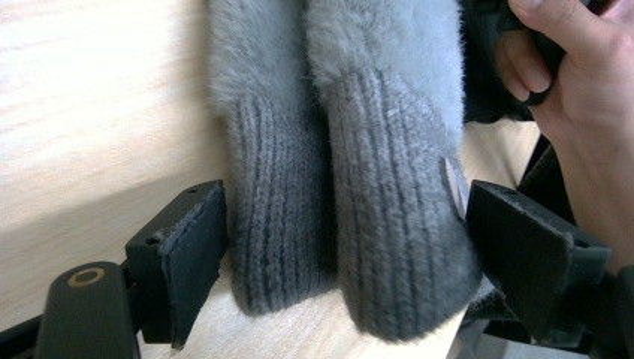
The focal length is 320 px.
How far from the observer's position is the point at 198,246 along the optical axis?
73mm

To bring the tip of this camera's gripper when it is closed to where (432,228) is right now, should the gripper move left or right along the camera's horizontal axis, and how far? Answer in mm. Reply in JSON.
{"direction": "right", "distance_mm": 23}

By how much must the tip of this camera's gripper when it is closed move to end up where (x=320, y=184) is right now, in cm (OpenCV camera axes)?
(-0.9, -0.5, -0.1)

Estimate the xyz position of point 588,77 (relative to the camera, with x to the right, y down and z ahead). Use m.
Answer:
(0.155, -0.058, 0.183)

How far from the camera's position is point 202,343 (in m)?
0.098

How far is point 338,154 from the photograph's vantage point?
0.346 ft

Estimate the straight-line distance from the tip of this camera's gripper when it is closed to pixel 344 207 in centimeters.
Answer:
1.1

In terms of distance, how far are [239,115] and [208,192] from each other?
38 mm

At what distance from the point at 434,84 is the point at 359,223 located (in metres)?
0.056

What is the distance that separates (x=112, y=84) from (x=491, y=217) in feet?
0.371

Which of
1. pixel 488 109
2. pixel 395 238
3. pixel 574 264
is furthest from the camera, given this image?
pixel 488 109

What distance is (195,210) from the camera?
74mm

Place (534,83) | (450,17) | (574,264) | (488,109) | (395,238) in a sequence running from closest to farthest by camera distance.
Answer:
(574,264)
(395,238)
(450,17)
(534,83)
(488,109)

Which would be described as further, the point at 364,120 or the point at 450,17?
the point at 450,17

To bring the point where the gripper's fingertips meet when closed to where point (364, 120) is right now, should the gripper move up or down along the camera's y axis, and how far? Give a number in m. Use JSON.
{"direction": "up", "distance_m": 0.025}

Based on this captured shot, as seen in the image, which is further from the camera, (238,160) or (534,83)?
(534,83)

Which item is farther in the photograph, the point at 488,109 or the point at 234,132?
the point at 488,109

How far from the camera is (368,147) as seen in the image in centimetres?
10.0

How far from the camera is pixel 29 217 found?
0.077 metres

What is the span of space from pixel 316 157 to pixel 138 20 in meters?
0.072

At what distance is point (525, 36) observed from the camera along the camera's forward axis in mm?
198

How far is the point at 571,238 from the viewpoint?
65 millimetres

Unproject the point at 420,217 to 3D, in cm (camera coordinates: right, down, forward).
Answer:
(3.1, 1.1, 9.4)

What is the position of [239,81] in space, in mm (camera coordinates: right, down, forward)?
(-26, -34, 113)

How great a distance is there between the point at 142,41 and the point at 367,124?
0.076 metres

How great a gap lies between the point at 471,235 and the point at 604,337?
0.035 metres

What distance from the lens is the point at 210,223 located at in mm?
80
